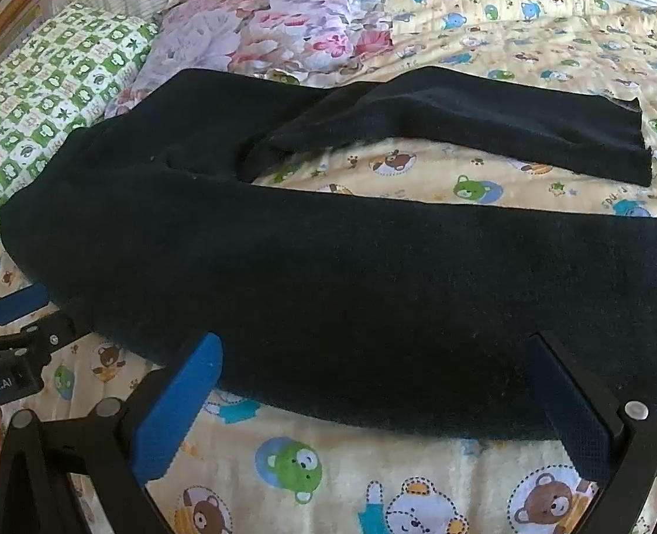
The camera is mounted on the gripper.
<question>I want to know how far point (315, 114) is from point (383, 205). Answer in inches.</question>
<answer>Straight line: 5.2 inches.</answer>
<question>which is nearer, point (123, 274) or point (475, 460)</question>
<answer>Point (475, 460) is in front.</answer>
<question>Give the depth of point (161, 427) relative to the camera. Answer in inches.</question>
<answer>It's 2.9 inches away.</answer>
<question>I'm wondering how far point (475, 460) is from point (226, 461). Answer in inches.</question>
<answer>About 3.9 inches, straight-line.</answer>
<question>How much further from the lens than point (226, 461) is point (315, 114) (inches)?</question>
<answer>Around 5.5 inches deeper.</answer>
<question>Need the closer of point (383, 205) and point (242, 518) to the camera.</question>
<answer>Point (242, 518), I think.</answer>
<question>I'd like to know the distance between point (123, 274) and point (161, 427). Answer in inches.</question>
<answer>Straight line: 7.0 inches.</answer>
